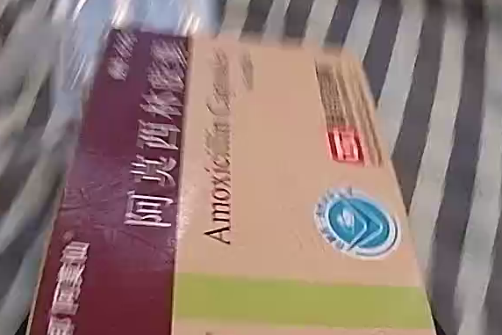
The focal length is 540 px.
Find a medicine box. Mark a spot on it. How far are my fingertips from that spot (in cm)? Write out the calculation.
Where the fingertips would meet: pixel (237, 326), depth ≈ 12.9 cm
Medicine box: pixel (234, 234), depth ≈ 10.9 cm
Forward = object depth - fingertip depth = 10.9 - 12.9 = -2.0 cm
Right of the fingertips ≈ -0.1 cm
Down from the fingertips ≈ -2.5 cm
Distance = √(forward² + right² + down²) = √((-2.0)² + (-0.1)² + (-2.5)²) = 3.2 cm
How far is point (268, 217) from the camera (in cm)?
11.3
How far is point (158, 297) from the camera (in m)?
0.097
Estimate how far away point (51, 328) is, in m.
0.090
